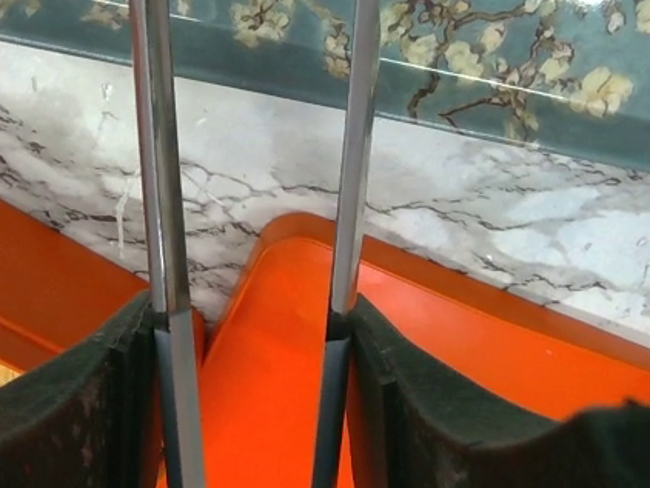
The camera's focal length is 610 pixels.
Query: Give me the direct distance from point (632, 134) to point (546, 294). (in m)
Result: 0.068 m
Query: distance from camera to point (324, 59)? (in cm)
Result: 17.2 cm
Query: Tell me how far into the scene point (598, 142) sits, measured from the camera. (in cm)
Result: 18.0 cm
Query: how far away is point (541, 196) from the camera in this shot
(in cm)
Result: 20.7 cm
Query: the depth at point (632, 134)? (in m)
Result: 0.185 m
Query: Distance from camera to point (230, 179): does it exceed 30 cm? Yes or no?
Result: no
